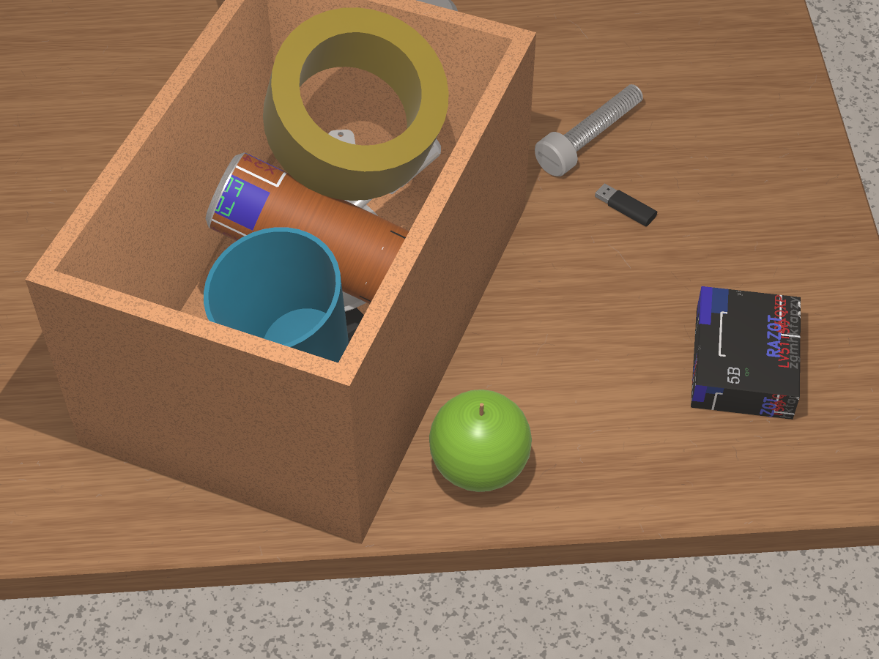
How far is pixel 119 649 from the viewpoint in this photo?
70.72 inches

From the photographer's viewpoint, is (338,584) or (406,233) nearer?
(406,233)

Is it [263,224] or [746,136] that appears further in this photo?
[746,136]

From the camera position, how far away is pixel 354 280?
99.6 cm

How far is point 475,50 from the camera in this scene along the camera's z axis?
40.90 inches

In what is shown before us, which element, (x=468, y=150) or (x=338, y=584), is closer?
(x=468, y=150)

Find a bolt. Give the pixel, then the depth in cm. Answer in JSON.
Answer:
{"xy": [566, 146], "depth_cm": 115.7}

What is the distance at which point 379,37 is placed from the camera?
0.988 metres

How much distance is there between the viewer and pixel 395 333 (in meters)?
0.913

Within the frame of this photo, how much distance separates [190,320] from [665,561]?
43.26 inches

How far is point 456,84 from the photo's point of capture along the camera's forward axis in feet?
3.509

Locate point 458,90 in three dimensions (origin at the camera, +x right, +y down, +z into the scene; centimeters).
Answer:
(1.3, -16.2, 107.3)

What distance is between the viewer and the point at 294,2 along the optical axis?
1069 millimetres

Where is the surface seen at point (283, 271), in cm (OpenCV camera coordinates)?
(-9.6, -3.6, 97.9)

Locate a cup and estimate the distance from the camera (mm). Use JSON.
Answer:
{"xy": [280, 291], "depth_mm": 994}

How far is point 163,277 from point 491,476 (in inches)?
10.23

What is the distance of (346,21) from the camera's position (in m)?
0.985

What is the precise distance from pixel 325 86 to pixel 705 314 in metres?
0.310

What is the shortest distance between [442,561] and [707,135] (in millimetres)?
411
